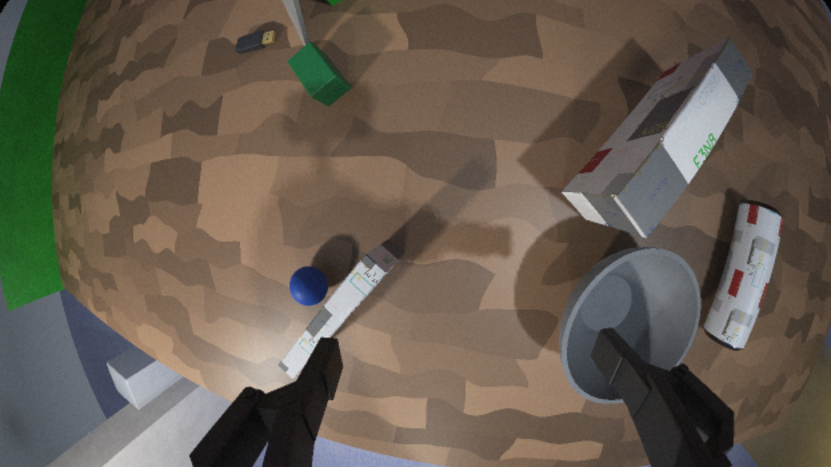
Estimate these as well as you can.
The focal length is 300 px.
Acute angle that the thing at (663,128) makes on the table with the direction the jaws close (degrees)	47
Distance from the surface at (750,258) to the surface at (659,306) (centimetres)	10.9
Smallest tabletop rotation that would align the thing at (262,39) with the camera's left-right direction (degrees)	5
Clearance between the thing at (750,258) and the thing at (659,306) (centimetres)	6.7
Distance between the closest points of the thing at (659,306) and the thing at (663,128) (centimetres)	1.5
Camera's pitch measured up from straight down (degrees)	13
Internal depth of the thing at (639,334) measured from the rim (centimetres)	5.7
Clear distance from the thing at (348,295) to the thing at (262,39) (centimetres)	21.7
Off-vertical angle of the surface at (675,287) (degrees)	22
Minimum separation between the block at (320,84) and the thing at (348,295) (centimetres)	12.0
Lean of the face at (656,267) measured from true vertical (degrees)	27
